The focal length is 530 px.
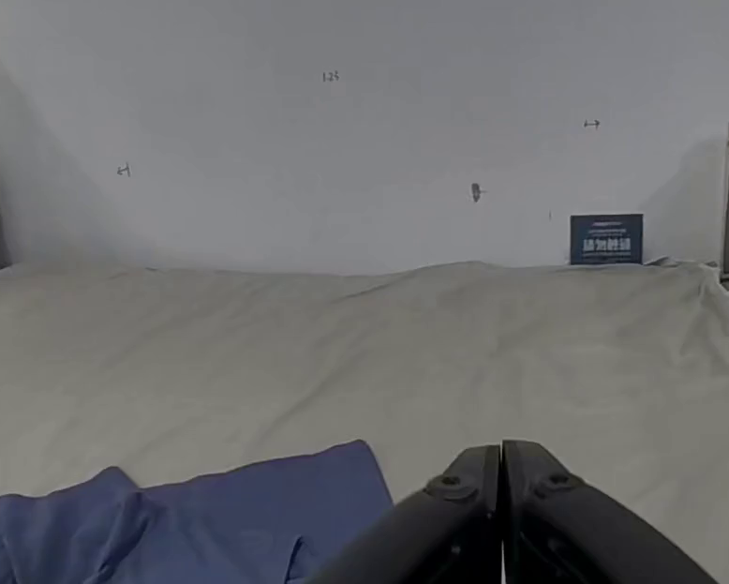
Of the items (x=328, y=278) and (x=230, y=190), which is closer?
(x=328, y=278)

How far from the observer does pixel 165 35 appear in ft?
4.181

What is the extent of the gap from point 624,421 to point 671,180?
2.541ft

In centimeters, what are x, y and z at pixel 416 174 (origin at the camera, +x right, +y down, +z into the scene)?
(11.8, -27.3, 122.5)

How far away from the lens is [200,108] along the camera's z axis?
131.2 centimetres

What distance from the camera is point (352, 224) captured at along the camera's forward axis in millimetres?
1305

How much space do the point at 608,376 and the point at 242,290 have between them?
815 mm

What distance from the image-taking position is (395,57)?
3.761ft

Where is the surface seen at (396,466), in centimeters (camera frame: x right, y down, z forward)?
(2.8, 19.0, 56.9)

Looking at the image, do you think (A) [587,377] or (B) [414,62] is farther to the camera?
(B) [414,62]

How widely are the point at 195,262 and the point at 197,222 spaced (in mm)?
110

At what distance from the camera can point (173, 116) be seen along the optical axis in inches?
52.74

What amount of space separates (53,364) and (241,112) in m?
0.751

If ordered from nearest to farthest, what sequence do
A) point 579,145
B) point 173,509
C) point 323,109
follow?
1. point 173,509
2. point 579,145
3. point 323,109

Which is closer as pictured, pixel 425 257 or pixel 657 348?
pixel 657 348

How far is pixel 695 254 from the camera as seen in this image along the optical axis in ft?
3.644

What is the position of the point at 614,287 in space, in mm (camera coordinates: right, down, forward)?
(486, -1, 966)

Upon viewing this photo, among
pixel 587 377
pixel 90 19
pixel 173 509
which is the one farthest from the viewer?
pixel 90 19

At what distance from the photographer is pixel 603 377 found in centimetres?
66.3

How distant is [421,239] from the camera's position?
1274 millimetres

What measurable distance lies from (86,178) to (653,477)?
1601 mm

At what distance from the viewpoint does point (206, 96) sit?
129.7 centimetres

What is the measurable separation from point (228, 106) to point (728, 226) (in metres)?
1.231
